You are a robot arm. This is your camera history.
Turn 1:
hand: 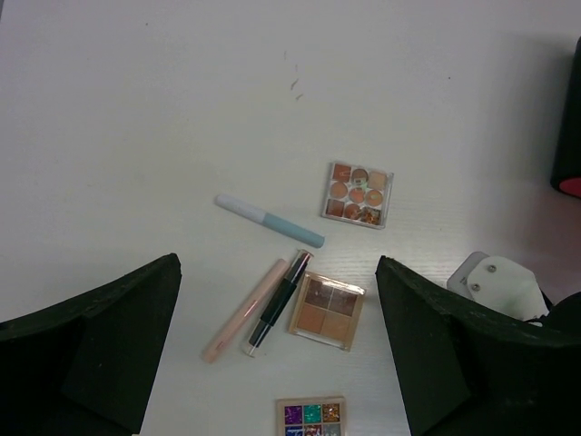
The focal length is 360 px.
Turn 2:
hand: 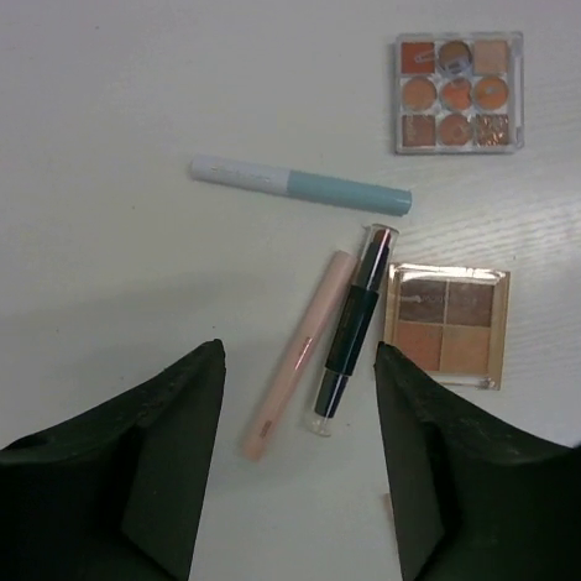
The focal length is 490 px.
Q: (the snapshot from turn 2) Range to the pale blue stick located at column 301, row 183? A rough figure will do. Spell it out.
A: eleven inches
